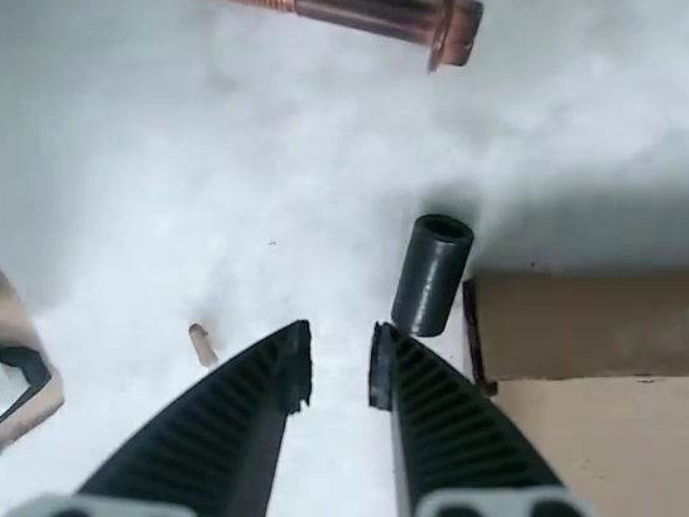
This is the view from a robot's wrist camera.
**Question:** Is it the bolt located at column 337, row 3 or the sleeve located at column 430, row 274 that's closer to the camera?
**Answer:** bolt

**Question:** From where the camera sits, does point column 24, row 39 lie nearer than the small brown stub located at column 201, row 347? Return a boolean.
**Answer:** true

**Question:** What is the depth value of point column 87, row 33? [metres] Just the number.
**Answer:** 0.154

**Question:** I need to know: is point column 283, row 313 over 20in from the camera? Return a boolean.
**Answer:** false

